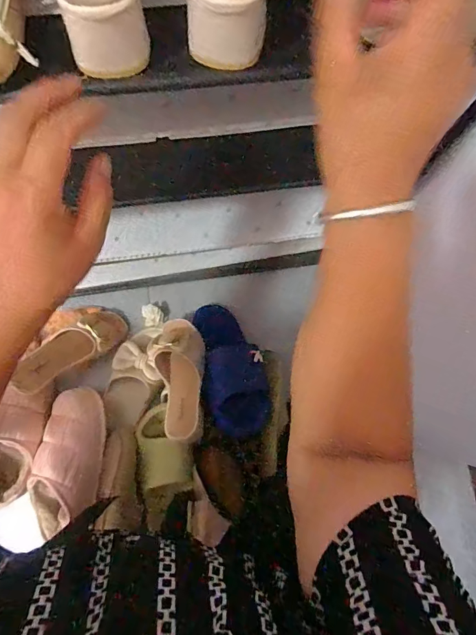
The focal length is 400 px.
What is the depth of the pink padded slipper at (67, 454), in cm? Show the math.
Opposite edges: (82, 387), (48, 540)
True size across the view ≈ 27.5 cm
Size in the image = √((82 - 48)² + (540 - 387)²) = 157 px
Distance = focal length · true size / size in the image = 400 · 27.5 / 157 = 70.1 cm
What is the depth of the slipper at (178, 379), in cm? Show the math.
Opposite edges: (176, 318), (176, 441)
True size across the view ≈ 21.1 cm
Size in the image = 441 - 318 = 123 px
Distance = focal length · true size / size in the image = 400 · 21.1 / 123 = 68.6 cm
